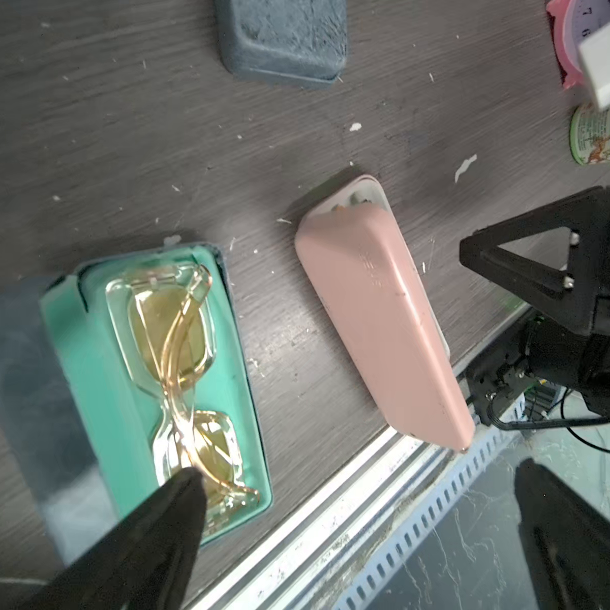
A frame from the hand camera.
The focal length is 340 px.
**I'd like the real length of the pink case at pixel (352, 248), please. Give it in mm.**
about 171 millimetres

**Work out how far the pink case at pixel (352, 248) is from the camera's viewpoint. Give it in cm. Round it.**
about 17 centimetres

